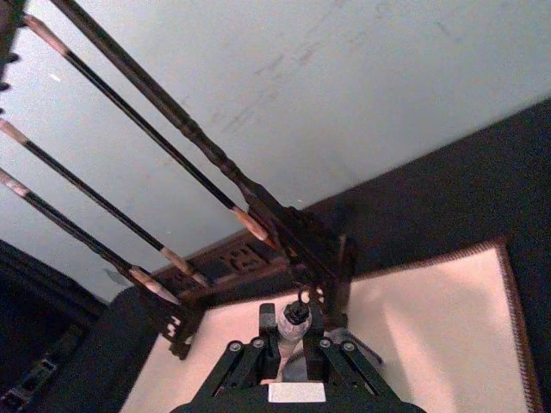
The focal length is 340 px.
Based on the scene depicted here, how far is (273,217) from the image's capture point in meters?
0.274

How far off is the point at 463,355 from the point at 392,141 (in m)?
0.244

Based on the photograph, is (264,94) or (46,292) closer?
(264,94)

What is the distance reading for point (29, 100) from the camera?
50.5 centimetres

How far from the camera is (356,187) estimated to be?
43.5 cm

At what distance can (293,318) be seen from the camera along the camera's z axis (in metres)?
0.145

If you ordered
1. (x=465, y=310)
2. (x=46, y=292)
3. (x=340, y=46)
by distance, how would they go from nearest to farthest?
(x=465, y=310), (x=340, y=46), (x=46, y=292)

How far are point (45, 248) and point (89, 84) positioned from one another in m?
0.615

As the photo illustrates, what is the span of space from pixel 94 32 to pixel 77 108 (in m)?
0.330

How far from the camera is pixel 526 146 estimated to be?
0.285m

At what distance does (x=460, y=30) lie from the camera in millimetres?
294

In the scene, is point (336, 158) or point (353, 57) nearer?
point (353, 57)

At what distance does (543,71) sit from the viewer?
0.974ft

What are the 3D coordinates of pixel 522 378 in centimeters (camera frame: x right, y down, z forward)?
(13.4, 9.2, 18.1)

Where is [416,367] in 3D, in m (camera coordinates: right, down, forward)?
(0.096, 0.108, 0.225)

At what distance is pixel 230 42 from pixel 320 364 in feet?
1.087

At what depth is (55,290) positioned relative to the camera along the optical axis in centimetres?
95.9

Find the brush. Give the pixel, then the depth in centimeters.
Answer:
(293, 316), 14.5 centimeters
